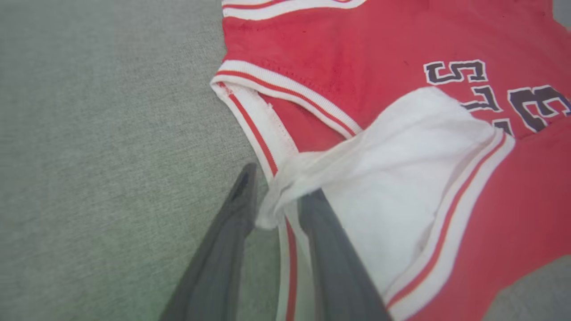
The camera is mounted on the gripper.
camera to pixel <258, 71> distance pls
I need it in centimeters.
The depth is 14.6 cm.
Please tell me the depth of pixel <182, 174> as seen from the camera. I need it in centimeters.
Around 12.1 cm.
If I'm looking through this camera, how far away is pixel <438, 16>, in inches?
8.8 in or so.
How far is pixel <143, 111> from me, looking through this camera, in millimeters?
Around 134 mm.
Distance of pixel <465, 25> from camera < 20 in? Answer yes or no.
Yes.
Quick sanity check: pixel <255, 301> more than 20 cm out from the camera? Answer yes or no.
No.
